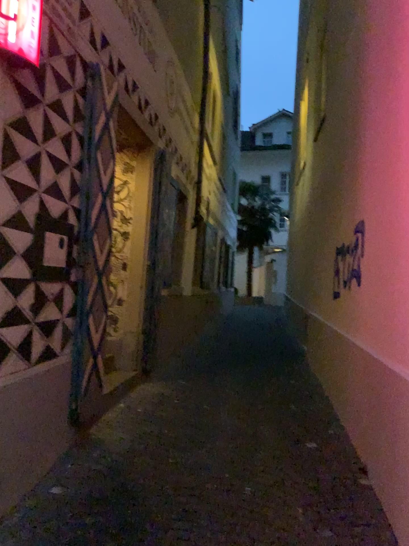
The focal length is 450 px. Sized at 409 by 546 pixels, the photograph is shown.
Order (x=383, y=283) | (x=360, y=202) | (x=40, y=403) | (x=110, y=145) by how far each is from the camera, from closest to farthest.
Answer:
(x=40, y=403) < (x=383, y=283) < (x=110, y=145) < (x=360, y=202)

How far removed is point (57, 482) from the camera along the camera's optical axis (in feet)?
9.14

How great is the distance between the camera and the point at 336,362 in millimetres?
4391

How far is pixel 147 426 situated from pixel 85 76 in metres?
2.80

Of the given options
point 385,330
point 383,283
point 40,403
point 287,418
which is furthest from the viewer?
point 287,418

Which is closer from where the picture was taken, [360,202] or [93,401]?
[93,401]

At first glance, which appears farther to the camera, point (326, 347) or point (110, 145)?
point (326, 347)

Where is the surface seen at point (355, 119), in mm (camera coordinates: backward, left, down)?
(-3744, -1263, -1224)

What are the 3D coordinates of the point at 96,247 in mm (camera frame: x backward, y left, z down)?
(-3434, 821, -149)

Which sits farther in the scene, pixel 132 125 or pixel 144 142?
pixel 144 142

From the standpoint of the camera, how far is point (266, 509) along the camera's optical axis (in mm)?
2639

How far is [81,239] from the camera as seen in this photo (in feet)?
10.8

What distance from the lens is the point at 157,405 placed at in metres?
4.44

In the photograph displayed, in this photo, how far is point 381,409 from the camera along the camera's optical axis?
9.26 ft

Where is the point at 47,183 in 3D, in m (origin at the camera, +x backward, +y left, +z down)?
(-2.76, 0.96, -0.51)

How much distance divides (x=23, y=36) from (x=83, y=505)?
260cm

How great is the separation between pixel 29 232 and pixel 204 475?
195 cm

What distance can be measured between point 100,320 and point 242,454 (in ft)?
4.89

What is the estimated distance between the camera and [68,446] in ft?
10.4

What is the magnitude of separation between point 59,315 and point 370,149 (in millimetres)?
2622

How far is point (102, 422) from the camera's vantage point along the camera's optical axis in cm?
378

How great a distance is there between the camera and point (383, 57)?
323 centimetres

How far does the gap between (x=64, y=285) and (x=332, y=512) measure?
85.5 inches
